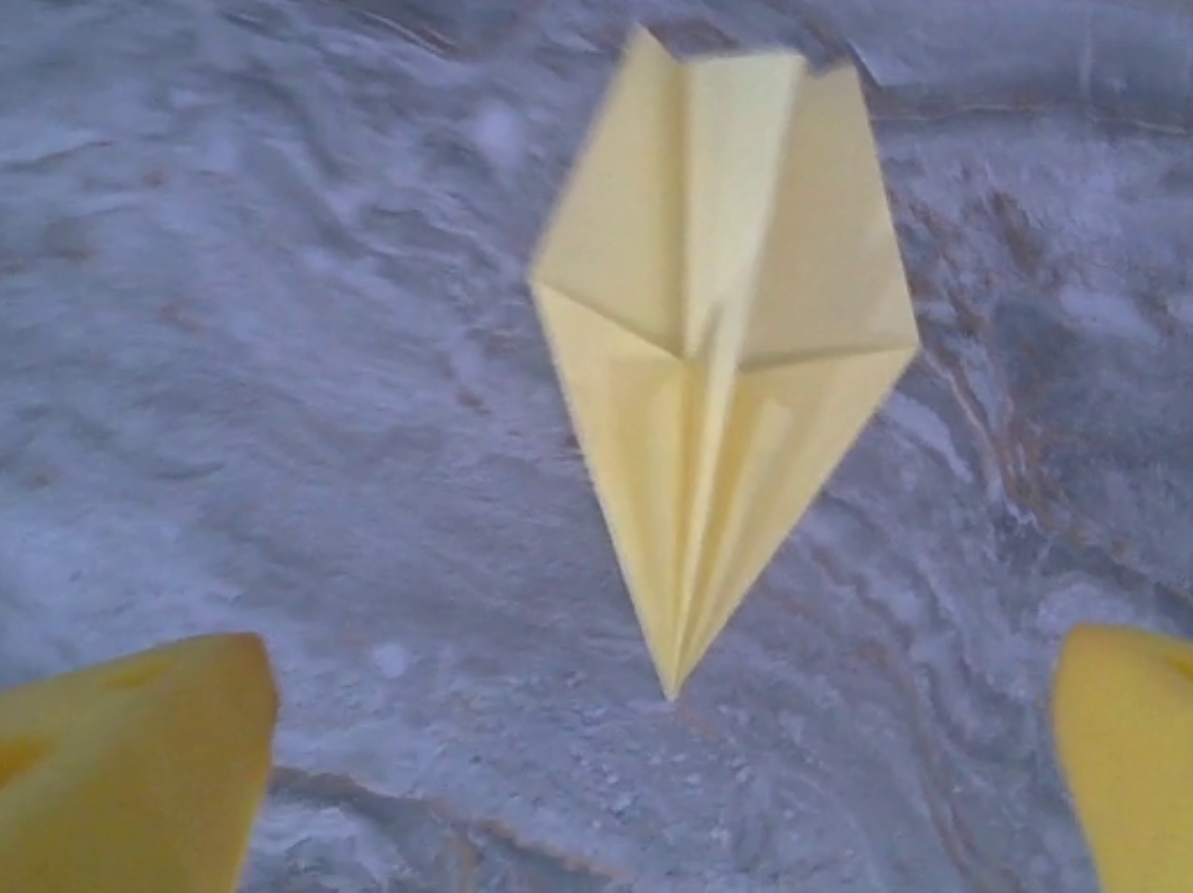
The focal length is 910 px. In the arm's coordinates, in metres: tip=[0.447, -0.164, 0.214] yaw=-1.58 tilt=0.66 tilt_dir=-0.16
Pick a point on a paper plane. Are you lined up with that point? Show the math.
Paper plane: at (716, 340)
Spot straight below the gripper: (587, 577)
Error right in the image ≈ 0.036 m
Error up in the image ≈ 0.070 m
Image right, in the arm's axes = (cos(yaw), sin(yaw)) = (cos(-1.58), sin(-1.58)) = (-0.009, -1.000)
Image up, in the arm's axes = (-sin(yaw), cos(yaw)) = (1.000, -0.009)
Move = error right × image right + error up × image up = 0.036 × (-0.009, -1.000) + 0.070 × (1.000, -0.009) = (0.070, -0.037) m
Goal = tip + move = (0.447, -0.164) + (0.070, -0.037) = (0.517, -0.201) m
Length of the move = √(0.070² + (-0.037)²) = 0.079 m
Lined up (within 0.02 m)? 0.079 ≥ 0.02, so no
